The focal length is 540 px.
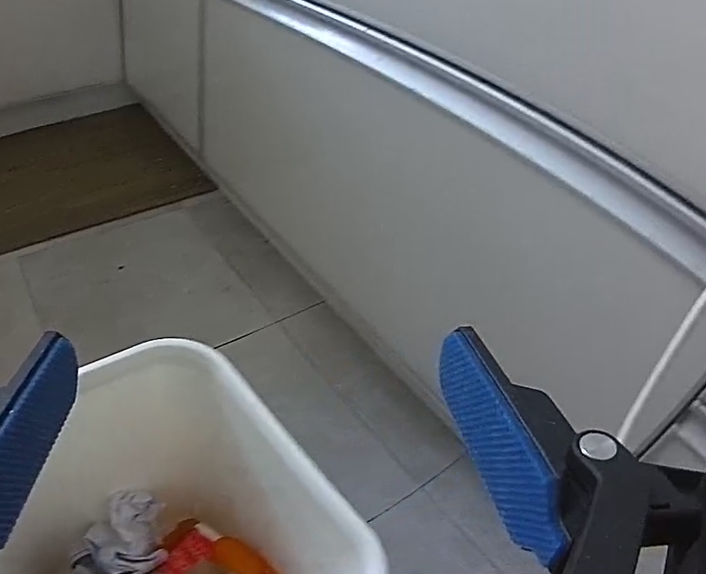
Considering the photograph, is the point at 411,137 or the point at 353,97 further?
the point at 353,97

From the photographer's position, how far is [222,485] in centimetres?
41.5

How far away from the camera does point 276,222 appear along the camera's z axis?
2.310 feet

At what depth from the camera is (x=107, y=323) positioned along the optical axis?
0.666 m

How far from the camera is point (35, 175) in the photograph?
853mm

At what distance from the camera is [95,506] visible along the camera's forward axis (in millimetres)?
395

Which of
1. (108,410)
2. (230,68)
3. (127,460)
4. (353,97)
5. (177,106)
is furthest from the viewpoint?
(177,106)

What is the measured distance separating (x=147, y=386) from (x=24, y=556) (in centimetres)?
21.5

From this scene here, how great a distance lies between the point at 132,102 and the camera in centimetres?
107.7

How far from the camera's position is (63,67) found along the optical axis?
0.900 m

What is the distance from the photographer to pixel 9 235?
29.07 inches

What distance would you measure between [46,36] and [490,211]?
3.001 ft

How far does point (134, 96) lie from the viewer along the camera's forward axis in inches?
42.21

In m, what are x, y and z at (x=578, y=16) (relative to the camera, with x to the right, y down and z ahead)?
(0.154, -0.165, 0.295)

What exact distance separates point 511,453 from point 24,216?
2.961 feet

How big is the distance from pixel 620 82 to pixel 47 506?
1.691 feet

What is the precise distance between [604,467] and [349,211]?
510 mm

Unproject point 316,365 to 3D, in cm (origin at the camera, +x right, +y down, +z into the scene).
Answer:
(-4.4, 10.1, 68.2)

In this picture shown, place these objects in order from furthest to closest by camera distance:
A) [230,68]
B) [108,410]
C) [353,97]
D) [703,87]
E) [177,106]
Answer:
[177,106]
[230,68]
[353,97]
[108,410]
[703,87]

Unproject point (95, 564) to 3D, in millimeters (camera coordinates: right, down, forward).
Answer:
(-203, 248, 378)

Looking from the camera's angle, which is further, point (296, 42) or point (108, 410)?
point (296, 42)

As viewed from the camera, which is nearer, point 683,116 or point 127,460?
point 683,116

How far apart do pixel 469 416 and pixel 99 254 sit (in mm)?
770
